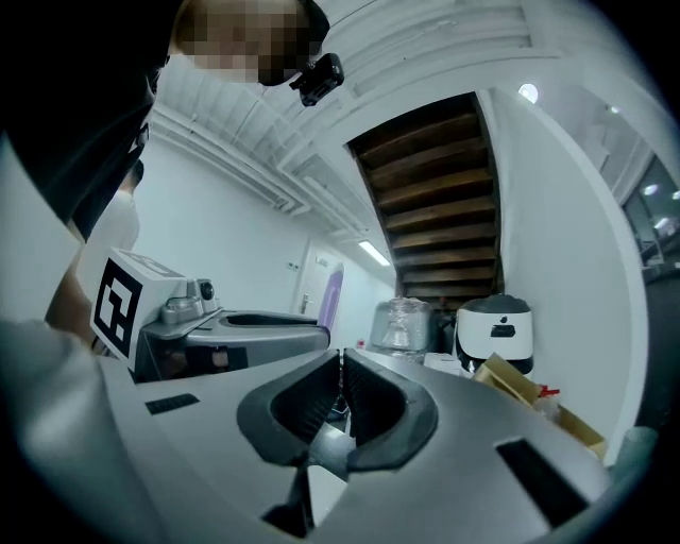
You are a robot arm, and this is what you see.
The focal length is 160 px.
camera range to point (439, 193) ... 1.292 m.
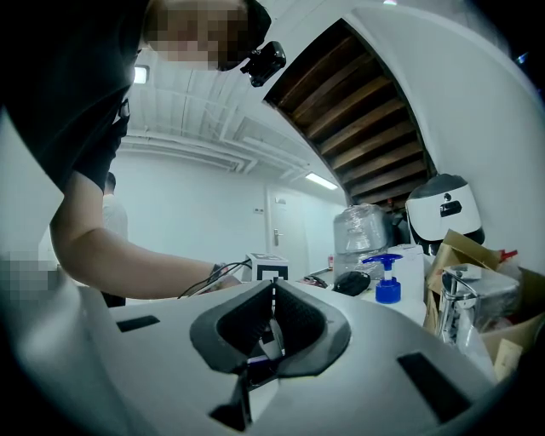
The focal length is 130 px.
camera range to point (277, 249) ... 2.373 m.
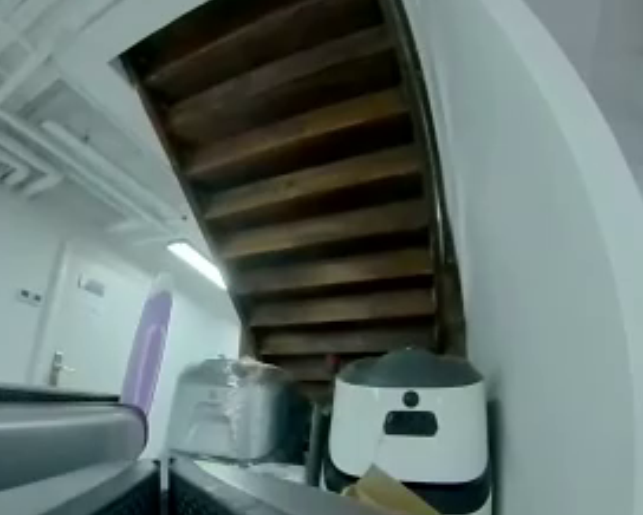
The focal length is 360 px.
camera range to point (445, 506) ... 0.968 m.
